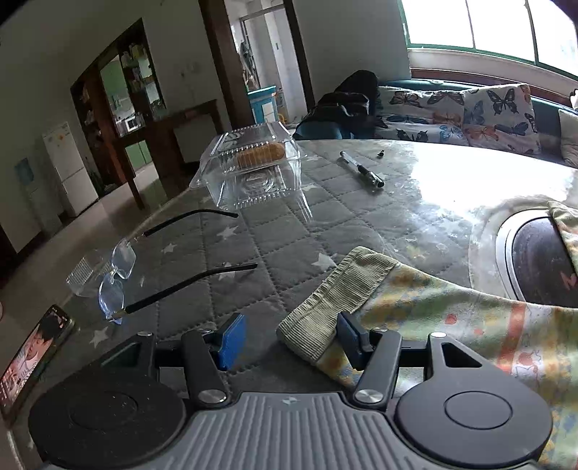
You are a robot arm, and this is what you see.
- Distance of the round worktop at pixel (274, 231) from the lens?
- The camera is 0.277 m from the round worktop at pixel (274, 231).
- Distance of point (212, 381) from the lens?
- The camera is 0.067 m from point (212, 381).
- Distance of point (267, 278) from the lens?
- The camera is 0.224 m from point (267, 278).
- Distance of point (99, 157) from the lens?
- The camera is 3.212 m from point (99, 157).
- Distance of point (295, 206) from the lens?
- The camera is 0.313 m from point (295, 206).
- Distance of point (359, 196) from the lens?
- The camera is 0.303 m from point (359, 196).
